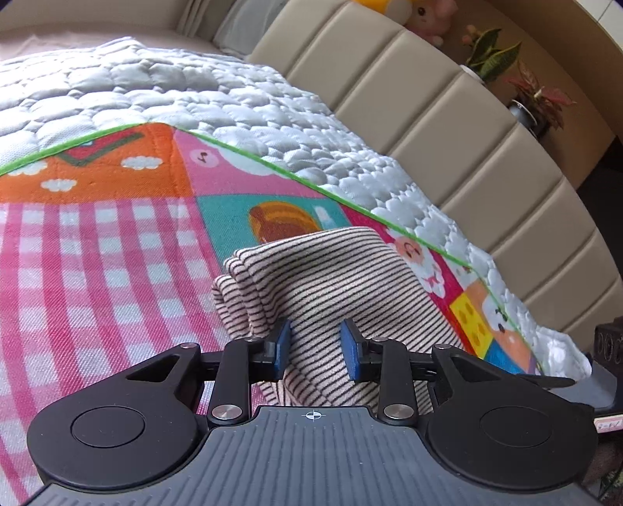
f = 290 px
The image puts the point at (314,257) at a depth of 16 centimetres.
Depth-wise, of the point at (400,71) and the point at (294,199), the nearer is the point at (294,199).
The point at (299,194) has a depth from the camera of 33 centimetres.
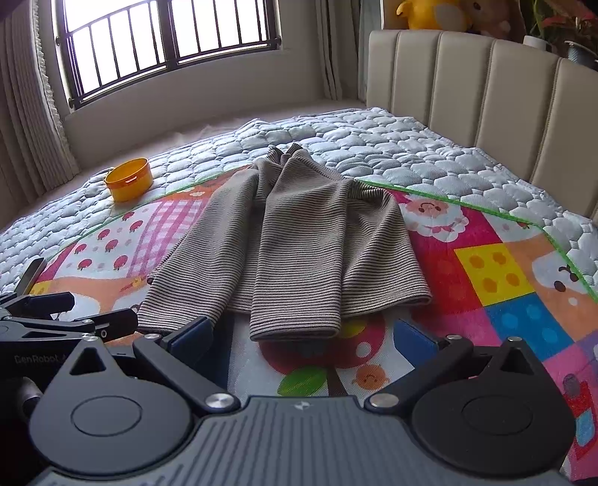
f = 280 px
The image puts the point at (337,78) at a depth of 149 centimetres.
Depth-wise, of the point at (335,157) and the point at (208,255), the nearer is the point at (208,255).
The point at (116,117) has a depth from the camera of 121 centimetres.
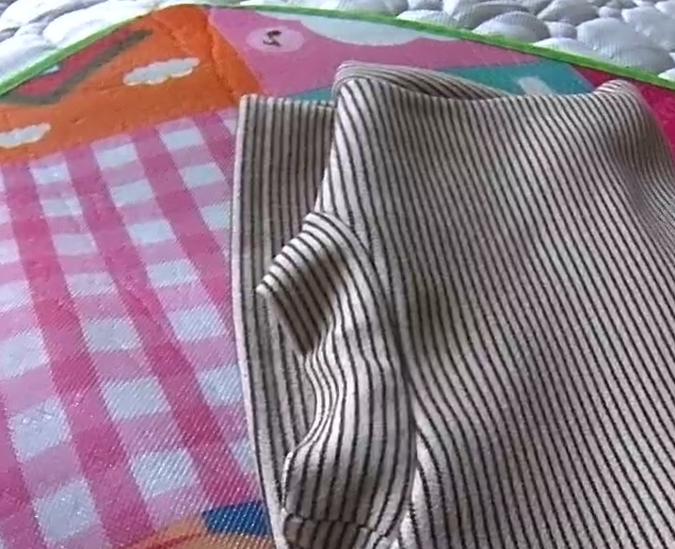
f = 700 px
The image puts the point at (285,76) at a depth of 35 centimetres.
Depth-wise, of the point at (445,511) and the point at (412,106), the nearer is the point at (445,511).
The point at (578,392) has a depth from the camera of 20 centimetres.
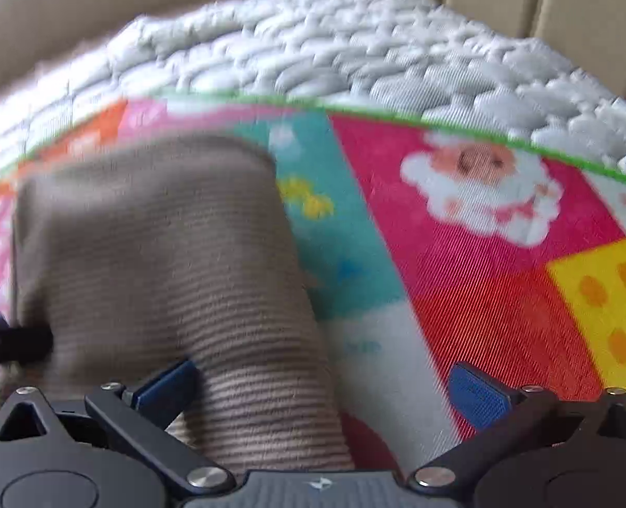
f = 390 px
The image puts the point at (478,415) at a depth of 10 centimetres.
Depth-wise, of the point at (445,125) and the point at (471,54), the nearer is the point at (445,125).
The point at (371,195) has a depth from the camera of 25 centimetres.
